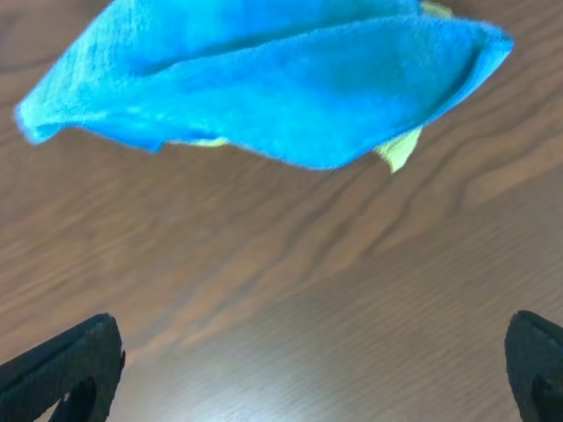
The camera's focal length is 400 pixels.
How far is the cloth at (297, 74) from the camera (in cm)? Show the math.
True size ≈ 26.5 cm
Opposite edges: (47, 74), (490, 74)
Size in pixels = 490 − 47 = 443 px
Depth = focal length × true size ÷ size in pixels = 400 × 26.5 ÷ 443 = 23.9 cm
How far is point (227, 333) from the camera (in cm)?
27.4
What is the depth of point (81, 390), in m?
0.082
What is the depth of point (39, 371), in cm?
6.8
